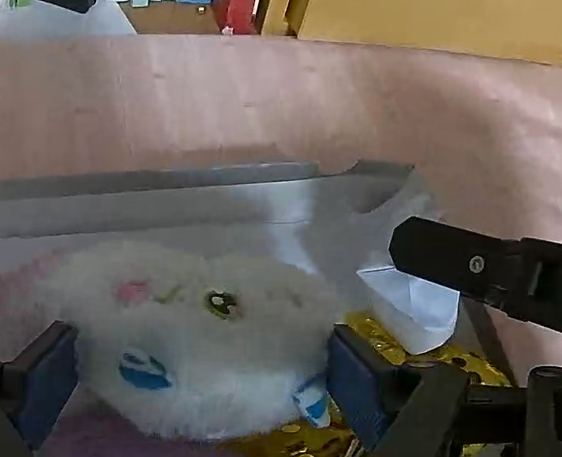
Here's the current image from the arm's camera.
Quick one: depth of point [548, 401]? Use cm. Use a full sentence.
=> The z-distance from the camera to point [548, 401] is 9cm.
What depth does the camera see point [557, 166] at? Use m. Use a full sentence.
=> Relative to the camera, point [557, 166] sits at a depth of 0.34m.
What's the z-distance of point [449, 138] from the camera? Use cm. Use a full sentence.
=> From the lens, point [449, 138] is about 33cm away.
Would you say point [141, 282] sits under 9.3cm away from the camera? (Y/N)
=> N
